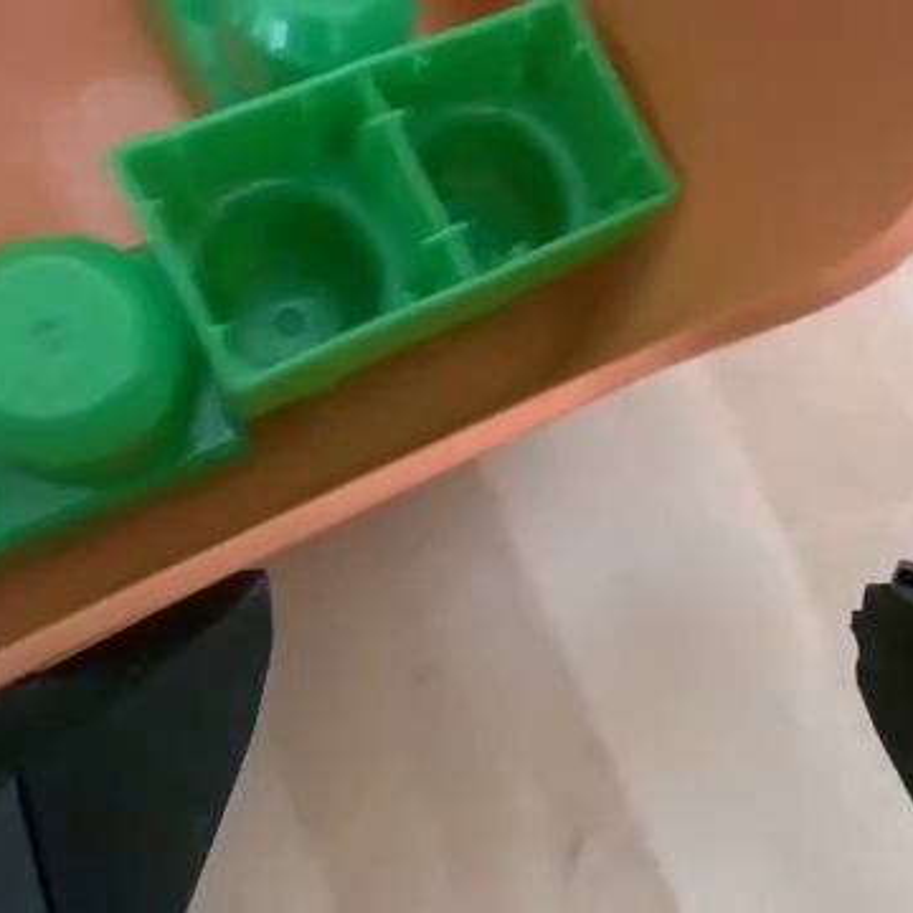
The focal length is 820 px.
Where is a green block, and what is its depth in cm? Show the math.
Position in the image: (396, 191)
Edges: (343, 69), (463, 321)
Apparent span = √((463 - 343)² + (321 - 69)²) = 279 px
Physical span ≈ 3.3 cm
Depth = focal length · physical span / apparent span = 820 · 3.3 / 279 = 9.7 cm
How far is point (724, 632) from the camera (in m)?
0.138
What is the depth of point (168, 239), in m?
0.097
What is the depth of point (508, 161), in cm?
11.1
